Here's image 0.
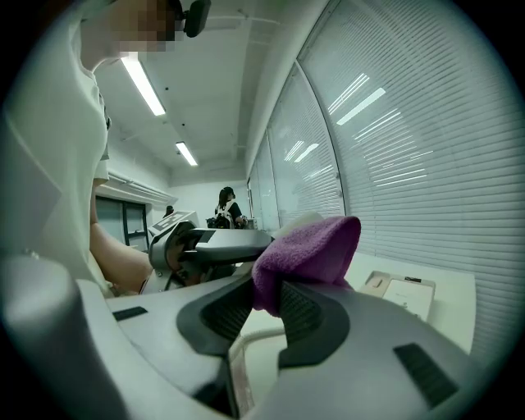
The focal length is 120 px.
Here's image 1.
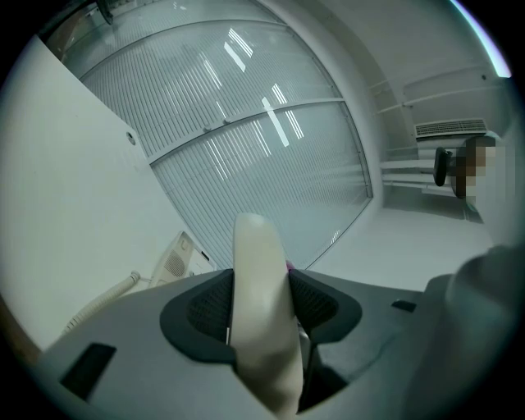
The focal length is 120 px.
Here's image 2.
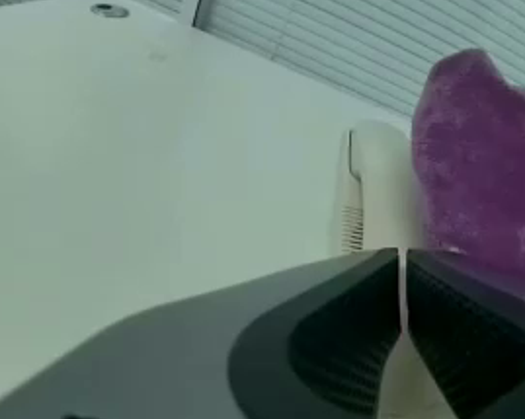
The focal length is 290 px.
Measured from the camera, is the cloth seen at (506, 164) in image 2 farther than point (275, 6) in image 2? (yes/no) no
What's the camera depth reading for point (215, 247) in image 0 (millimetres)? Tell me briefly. About 113 millimetres from the camera.
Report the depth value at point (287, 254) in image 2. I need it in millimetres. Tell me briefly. Roughly 235 millimetres.
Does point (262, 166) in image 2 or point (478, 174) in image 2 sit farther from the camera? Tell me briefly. That would be point (262, 166) in image 2.
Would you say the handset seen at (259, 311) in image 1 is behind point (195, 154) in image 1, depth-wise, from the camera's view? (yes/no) no
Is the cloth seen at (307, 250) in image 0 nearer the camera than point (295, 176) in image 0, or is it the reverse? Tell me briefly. The cloth seen at (307, 250) in image 0 is nearer.
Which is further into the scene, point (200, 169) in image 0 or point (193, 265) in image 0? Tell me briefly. Farther: point (200, 169) in image 0
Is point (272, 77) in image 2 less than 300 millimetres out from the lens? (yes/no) no
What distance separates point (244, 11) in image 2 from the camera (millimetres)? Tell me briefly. 485 millimetres.
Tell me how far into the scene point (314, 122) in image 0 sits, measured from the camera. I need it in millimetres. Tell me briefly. Estimated at 763 millimetres.
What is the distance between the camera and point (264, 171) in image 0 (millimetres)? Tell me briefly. Roughly 2207 millimetres from the viewpoint.
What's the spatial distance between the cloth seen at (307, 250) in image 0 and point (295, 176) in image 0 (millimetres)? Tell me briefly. 1182 millimetres
